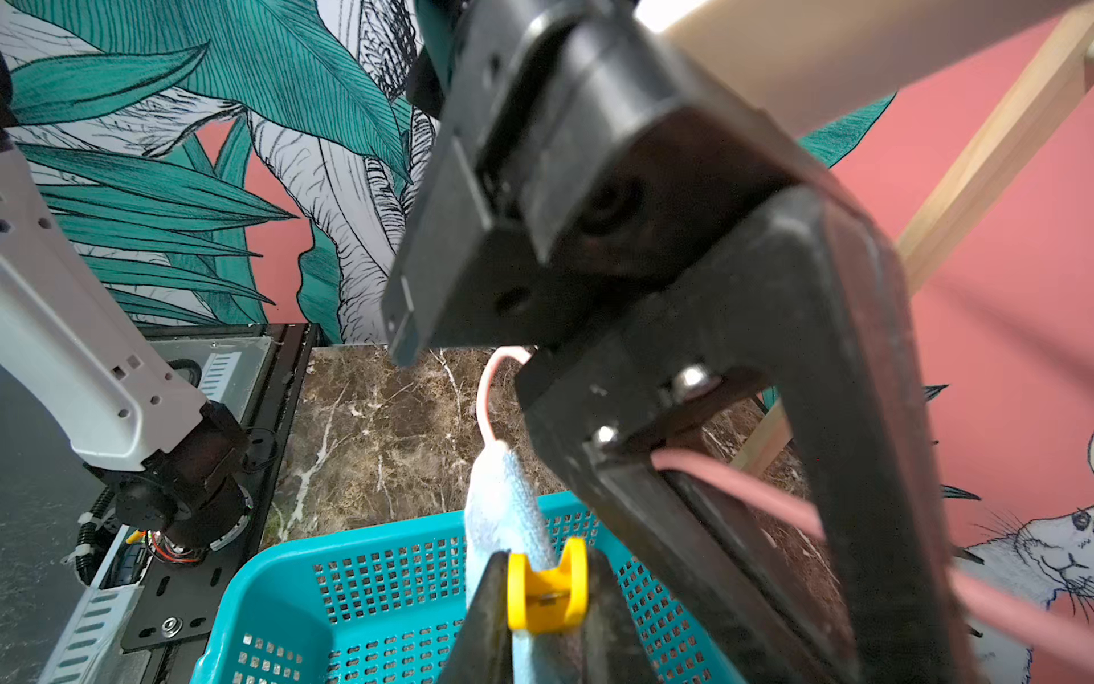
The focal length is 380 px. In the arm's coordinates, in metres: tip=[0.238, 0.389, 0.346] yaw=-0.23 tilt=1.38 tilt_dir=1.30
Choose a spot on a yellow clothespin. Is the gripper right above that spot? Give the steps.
Yellow clothespin: pixel (547, 592)
Going straight down, the gripper lands at: (544, 570)
Offset right in the picture ≈ -0.001 m
Offset up in the picture ≈ -0.008 m
Picture right, in the arm's axes = (cos(yaw), sin(yaw)) = (cos(-0.23), sin(-0.23)) = (0.974, -0.228)
Picture up, in the arm's axes = (-sin(yaw), cos(yaw)) = (0.228, 0.974)
Move = offset right * picture right + offset up * picture up = -0.001 * (0.974, -0.228) + (-0.008) * (0.228, 0.974) = (-0.003, -0.008) m
Target = tip + move = (0.238, 0.389) + (-0.003, -0.008) = (0.235, 0.381) m
Distance to move = sqrt((-0.003)^2 + (-0.008)^2) = 0.009 m
Lined up (within 0.02 m)? 0.009 < 0.02, so yes
